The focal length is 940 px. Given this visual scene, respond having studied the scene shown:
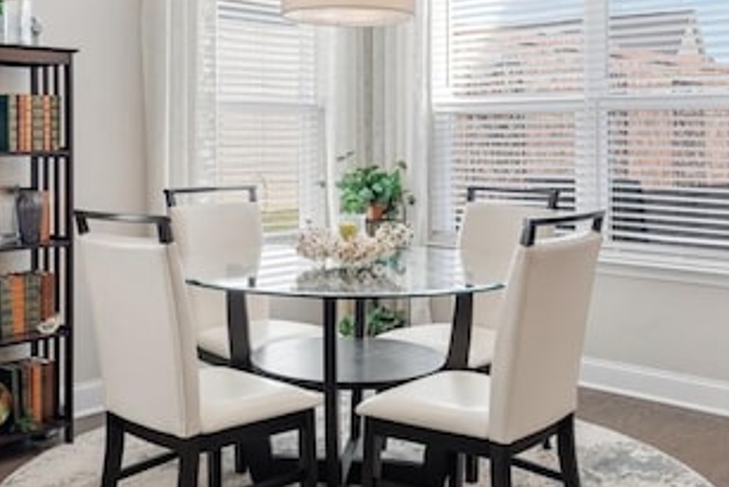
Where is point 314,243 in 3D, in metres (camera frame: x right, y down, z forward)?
(-0.17, 0.00, 3.16)

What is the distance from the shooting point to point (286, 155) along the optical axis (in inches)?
205

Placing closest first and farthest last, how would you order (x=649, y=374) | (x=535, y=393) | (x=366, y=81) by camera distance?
(x=535, y=393) < (x=649, y=374) < (x=366, y=81)

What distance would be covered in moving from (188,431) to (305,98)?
9.83 ft

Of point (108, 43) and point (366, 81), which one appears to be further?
point (366, 81)

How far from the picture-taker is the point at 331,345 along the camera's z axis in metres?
2.99

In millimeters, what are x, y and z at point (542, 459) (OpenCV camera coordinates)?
(678, 819, 3704)

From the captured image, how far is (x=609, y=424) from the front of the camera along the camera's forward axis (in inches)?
163

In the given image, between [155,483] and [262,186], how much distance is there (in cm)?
207

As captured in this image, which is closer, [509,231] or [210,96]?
[509,231]

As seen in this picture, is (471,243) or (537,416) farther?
(471,243)

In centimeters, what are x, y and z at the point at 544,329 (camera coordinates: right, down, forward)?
(48, 23, 258)

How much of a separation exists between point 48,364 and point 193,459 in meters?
1.49

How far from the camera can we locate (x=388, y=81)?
17.2 ft

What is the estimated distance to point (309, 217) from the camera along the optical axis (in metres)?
5.37

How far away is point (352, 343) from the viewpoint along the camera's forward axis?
3591mm

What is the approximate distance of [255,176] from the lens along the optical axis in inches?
199

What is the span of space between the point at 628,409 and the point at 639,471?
0.84 m

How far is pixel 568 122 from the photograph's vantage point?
4.78 meters

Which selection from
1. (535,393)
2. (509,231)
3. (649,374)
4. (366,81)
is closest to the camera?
(535,393)

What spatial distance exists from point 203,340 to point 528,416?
146cm

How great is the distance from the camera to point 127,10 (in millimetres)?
4297

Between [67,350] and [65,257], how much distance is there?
387 mm
